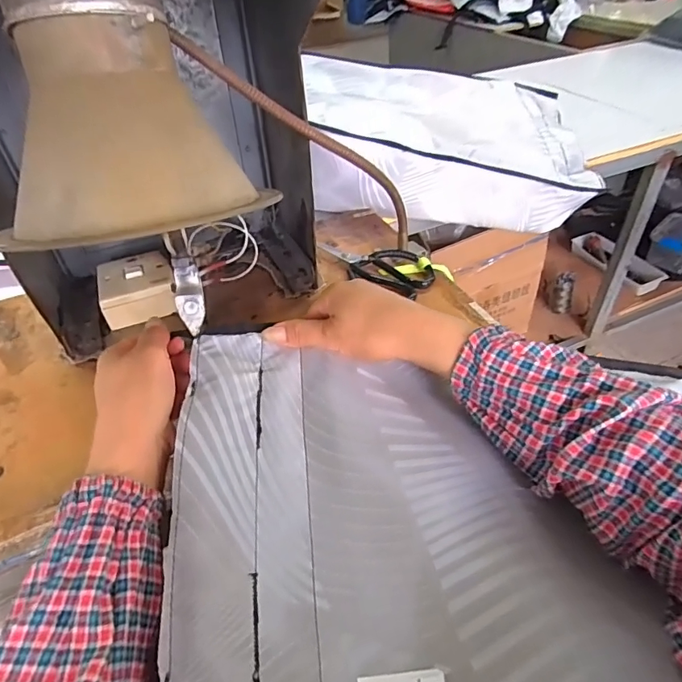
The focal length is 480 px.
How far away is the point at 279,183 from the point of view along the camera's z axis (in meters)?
0.638

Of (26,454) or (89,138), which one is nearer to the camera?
(89,138)

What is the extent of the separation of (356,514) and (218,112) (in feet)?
1.759

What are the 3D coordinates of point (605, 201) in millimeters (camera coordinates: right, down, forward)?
(1044, -553, 1880)

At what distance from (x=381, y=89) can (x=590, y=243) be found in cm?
112.4

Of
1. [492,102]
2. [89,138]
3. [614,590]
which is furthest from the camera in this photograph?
[492,102]

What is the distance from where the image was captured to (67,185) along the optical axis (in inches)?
12.36

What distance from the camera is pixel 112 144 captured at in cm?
32.0

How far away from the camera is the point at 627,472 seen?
264 millimetres

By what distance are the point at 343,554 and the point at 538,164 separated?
0.653 m

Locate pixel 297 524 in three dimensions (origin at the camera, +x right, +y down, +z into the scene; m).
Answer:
(-0.026, 0.110, 0.285)

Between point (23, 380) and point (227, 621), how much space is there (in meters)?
0.398

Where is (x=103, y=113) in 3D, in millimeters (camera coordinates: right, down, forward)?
(-160, -153, 320)

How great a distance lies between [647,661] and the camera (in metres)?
0.245

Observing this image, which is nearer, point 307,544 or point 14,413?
point 307,544

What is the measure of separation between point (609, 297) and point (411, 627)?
50.66 inches

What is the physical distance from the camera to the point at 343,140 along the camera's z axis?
2.127 ft

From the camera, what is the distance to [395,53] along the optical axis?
7.937 ft

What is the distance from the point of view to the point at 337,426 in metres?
0.330

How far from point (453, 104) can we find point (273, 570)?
761 mm

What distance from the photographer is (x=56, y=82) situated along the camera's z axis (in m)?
0.314

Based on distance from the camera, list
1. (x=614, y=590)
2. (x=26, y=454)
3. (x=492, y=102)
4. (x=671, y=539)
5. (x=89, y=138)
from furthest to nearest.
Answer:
1. (x=492, y=102)
2. (x=26, y=454)
3. (x=89, y=138)
4. (x=614, y=590)
5. (x=671, y=539)
